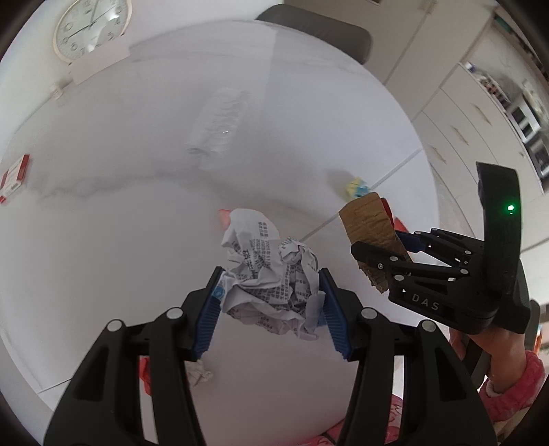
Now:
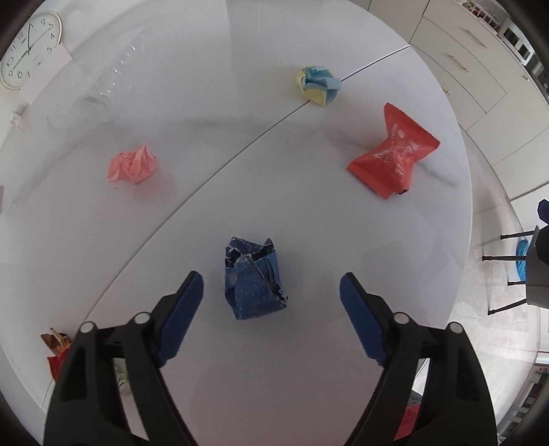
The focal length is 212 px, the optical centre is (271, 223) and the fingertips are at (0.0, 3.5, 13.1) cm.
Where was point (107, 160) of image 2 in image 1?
[210, 209]
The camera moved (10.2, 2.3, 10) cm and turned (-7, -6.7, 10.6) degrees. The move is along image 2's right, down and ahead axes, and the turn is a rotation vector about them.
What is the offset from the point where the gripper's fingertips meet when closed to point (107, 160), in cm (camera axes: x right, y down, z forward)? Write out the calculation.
Same point in image 1: (210, 209)
Lens distortion: too large to triangulate
Depth by eye ≈ 14.5 cm
Right of the camera ≈ -15.0 cm
Down from the camera ≈ -5.8 cm
Offset = (right, down, depth) - fingertips = (-15.0, -5.8, 14.5) - (0.0, 3.5, 13.1) = (-15.0, -9.3, 1.4) cm
Is that point where the fingertips would close? no
